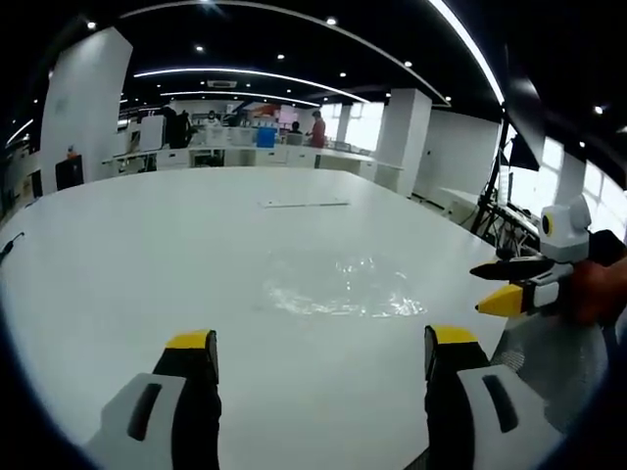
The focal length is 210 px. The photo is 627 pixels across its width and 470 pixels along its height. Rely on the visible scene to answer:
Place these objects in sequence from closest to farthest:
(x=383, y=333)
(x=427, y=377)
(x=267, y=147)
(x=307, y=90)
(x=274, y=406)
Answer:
1. (x=427, y=377)
2. (x=274, y=406)
3. (x=383, y=333)
4. (x=267, y=147)
5. (x=307, y=90)

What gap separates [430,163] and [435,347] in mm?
5789

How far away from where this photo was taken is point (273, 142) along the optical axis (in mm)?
2382

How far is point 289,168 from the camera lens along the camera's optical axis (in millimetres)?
1118

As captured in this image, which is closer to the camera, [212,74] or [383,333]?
[383,333]

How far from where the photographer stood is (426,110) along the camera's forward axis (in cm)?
386.0

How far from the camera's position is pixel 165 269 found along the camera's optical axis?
0.843 ft

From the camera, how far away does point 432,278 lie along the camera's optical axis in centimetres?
36.4

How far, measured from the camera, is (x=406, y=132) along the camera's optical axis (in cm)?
398.9

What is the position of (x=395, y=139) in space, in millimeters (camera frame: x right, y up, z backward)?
(1798, 2252, -4266)

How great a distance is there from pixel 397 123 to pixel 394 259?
16.045ft

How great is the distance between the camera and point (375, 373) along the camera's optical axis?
18.2cm

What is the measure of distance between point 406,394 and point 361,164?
3525 mm

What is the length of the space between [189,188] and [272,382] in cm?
67.7

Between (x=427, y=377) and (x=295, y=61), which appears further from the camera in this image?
(x=295, y=61)

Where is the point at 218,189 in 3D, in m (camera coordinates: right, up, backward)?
(-0.334, 0.155, -0.631)

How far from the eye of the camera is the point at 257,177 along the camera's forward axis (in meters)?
0.841

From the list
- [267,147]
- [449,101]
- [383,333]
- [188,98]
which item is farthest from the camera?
[188,98]

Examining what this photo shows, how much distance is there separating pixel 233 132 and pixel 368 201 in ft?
7.195

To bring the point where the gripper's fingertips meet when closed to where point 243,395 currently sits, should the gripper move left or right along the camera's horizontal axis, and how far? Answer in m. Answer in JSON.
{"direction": "left", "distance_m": 0.066}

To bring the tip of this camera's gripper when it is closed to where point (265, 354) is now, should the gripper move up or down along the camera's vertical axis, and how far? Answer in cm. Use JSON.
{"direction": "down", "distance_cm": 7.4}

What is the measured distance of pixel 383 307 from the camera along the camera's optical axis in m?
0.278

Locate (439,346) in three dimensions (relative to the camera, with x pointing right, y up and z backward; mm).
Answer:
(58, -53, -76)

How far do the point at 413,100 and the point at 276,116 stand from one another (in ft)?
12.428

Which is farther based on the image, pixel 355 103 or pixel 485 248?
pixel 355 103

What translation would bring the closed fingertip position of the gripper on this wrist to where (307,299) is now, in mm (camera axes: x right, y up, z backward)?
(-13, -36, -149)

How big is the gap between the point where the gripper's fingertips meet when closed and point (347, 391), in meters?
0.113
